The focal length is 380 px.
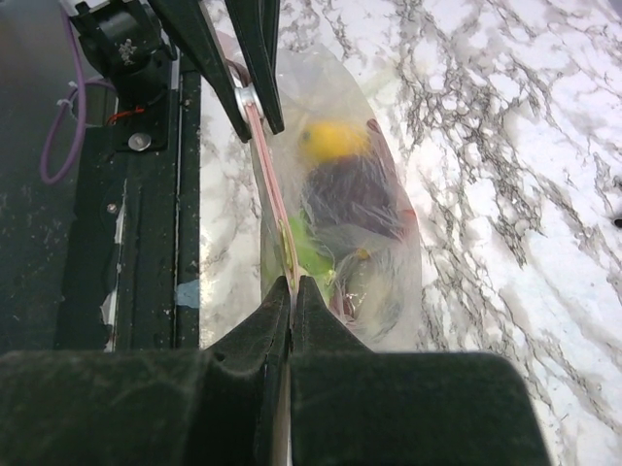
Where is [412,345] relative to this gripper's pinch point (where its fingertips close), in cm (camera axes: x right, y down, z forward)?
(11.2, 9.9, 26.0)

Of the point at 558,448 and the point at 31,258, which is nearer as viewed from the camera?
the point at 558,448

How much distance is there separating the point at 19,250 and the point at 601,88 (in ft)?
2.723

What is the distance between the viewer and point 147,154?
0.508 meters

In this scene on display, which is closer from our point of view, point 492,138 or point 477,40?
point 492,138

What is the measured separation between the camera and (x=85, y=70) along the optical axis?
0.569 meters

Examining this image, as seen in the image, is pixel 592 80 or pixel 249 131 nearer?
pixel 249 131

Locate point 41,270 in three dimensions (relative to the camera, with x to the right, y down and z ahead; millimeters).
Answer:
(-315, 41, 437)

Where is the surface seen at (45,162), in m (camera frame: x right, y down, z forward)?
(-0.354, -0.096, 0.497)

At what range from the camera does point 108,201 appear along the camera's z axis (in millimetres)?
475

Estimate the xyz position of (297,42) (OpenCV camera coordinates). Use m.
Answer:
(-0.025, -0.308, 0.605)

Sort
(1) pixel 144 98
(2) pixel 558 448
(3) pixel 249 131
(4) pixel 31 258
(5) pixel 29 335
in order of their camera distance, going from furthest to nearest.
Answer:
1. (1) pixel 144 98
2. (4) pixel 31 258
3. (5) pixel 29 335
4. (2) pixel 558 448
5. (3) pixel 249 131

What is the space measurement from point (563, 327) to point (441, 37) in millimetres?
473

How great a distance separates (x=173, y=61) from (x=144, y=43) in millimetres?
142

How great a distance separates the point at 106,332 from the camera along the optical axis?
0.409 m

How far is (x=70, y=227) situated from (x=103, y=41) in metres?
0.220

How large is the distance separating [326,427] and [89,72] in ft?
2.253

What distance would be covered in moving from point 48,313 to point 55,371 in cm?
47.4

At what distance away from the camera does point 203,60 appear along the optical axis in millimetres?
150

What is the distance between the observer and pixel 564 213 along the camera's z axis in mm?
480

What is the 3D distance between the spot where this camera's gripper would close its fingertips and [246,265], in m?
0.306

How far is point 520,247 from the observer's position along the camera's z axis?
1.509 feet

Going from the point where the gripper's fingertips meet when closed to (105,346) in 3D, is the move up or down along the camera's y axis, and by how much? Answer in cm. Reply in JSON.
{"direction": "down", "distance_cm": 9.9}

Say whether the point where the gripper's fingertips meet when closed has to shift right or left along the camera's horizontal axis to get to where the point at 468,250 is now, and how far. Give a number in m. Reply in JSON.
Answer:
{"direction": "right", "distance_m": 0.192}

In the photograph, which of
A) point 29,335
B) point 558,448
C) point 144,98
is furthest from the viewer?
point 144,98

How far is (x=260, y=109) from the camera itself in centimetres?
16.3

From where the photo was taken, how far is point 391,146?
52.0cm
